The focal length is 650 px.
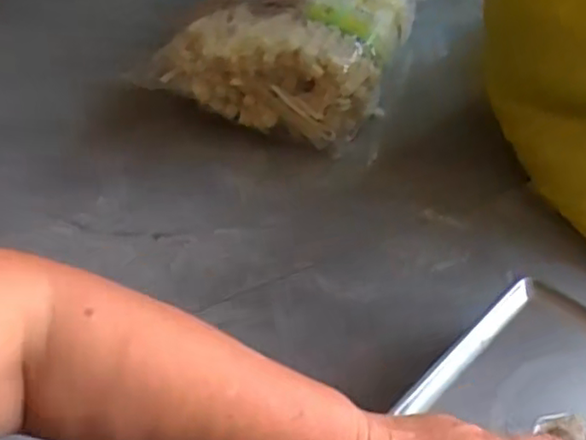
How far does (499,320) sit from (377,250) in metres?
0.248

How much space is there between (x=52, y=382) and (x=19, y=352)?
23 millimetres

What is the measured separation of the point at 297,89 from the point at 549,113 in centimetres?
36.0

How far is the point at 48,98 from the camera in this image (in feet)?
4.094

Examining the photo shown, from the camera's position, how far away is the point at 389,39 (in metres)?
1.105

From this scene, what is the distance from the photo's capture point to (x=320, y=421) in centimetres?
37.1

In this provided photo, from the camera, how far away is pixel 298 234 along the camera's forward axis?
92.0 cm

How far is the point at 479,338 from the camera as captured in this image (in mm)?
659

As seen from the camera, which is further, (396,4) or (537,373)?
(396,4)

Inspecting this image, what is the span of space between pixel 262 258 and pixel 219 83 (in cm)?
30.8

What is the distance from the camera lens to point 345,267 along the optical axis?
882 mm

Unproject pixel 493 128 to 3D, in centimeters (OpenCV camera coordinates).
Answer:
(30.0, -13.6, 98.7)

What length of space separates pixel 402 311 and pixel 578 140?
12.33 inches

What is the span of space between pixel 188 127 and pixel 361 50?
300 mm

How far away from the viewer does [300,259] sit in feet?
2.935

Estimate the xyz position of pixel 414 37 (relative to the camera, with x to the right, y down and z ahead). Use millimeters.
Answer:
(255, -380, 1389)

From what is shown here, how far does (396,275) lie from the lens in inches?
34.16

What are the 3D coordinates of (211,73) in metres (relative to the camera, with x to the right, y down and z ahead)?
(-0.128, -0.228, 1.031)

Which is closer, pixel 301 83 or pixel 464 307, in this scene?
pixel 464 307

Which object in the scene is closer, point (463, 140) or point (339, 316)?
point (339, 316)

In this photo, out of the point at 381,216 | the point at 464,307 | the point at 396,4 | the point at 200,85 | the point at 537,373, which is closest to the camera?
the point at 537,373

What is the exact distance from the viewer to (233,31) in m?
1.063

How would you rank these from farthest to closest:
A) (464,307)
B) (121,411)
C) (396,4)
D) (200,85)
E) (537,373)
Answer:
(396,4)
(200,85)
(464,307)
(537,373)
(121,411)
